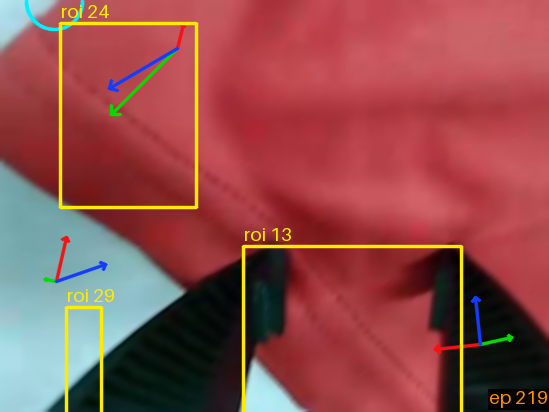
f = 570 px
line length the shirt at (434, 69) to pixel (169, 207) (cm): 6.5
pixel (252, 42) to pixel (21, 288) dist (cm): 8.5
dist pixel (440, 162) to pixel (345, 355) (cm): 5.8
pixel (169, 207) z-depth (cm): 13.0
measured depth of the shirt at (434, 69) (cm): 11.9
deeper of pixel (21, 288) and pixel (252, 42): pixel (21, 288)
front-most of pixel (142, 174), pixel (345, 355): pixel (142, 174)
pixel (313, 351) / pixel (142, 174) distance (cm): 6.5
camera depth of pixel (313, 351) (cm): 15.2
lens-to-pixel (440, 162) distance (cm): 12.9
